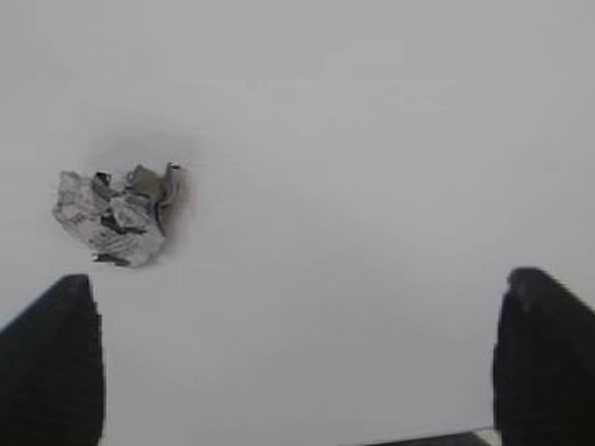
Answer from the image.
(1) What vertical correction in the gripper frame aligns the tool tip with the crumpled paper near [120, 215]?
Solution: down 0.090 meters
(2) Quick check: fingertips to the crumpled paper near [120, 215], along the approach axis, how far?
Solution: 0.176 meters
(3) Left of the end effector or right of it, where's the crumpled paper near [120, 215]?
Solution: left
